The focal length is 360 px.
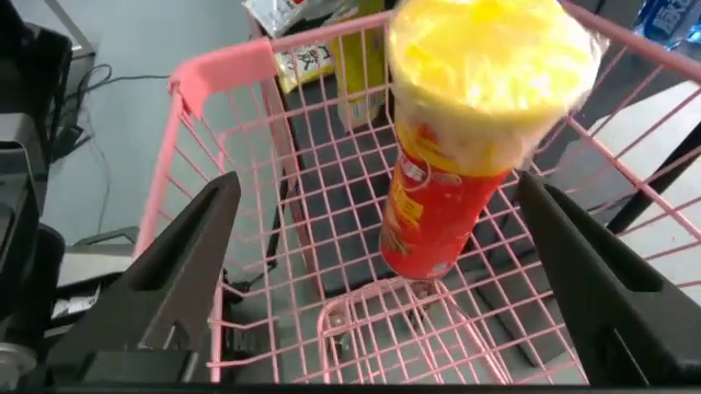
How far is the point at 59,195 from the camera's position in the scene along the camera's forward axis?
126.0cm

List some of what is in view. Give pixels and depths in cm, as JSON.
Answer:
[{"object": "can", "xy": [470, 165], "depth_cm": 13.8}]

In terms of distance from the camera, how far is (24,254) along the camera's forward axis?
0.410 metres

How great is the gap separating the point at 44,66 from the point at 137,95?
1.117m

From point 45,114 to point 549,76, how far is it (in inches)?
24.24

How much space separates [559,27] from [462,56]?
0.125 ft

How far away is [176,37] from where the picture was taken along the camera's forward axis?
1714 mm

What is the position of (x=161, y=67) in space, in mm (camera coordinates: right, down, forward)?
(-839, -583, 1592)

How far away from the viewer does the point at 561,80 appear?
11.6 cm

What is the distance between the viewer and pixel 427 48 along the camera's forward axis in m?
0.122

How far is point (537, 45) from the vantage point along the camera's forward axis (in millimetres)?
121

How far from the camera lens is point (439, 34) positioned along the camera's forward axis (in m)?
0.124

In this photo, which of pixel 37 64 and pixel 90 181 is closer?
pixel 37 64

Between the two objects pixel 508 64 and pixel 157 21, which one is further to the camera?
pixel 157 21

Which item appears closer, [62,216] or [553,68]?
[553,68]

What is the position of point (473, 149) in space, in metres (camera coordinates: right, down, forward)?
(0.044, -0.017, 0.128)

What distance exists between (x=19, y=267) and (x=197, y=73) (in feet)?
1.064

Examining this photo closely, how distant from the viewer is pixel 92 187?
1.262 m
